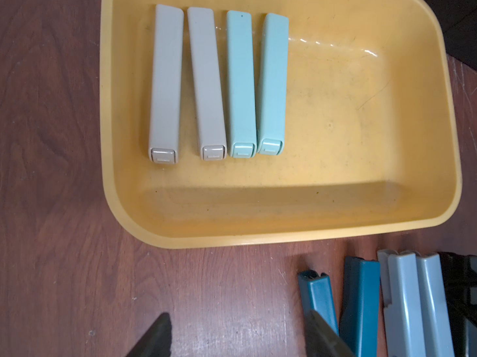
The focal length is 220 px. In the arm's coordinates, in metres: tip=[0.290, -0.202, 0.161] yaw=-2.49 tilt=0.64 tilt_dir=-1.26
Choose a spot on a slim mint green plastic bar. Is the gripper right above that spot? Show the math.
Slim mint green plastic bar: at (275, 44)
Where the gripper would land: (209, 258)
Error right in the image ≈ 0.063 m
Error up in the image ≈ 0.216 m
Image right, in the arm's axes = (cos(yaw), sin(yaw)) = (cos(-2.49), sin(-2.49)) = (-0.795, -0.606)
Image up, in the arm's axes = (-sin(yaw), cos(yaw)) = (0.606, -0.795)
Move = error right × image right + error up × image up = 0.063 × (-0.795, -0.606) + 0.216 × (0.606, -0.795) = (0.081, -0.210) m
Goal = tip + move = (0.290, -0.202) + (0.081, -0.210) = (0.371, -0.412) m
Length of the move = √(0.081² + (-0.210)²) = 0.225 m
Lined up (within 0.02 m)? 0.225 ≥ 0.02, so no
